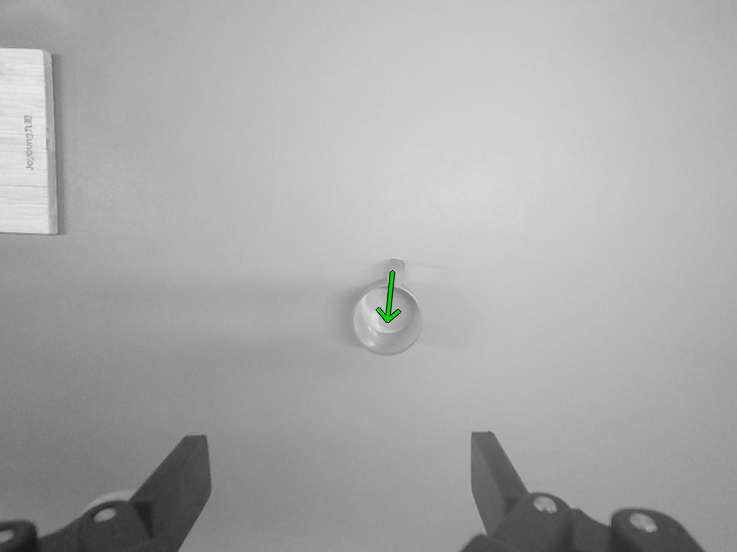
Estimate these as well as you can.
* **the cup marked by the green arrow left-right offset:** right: 3.6 centimetres
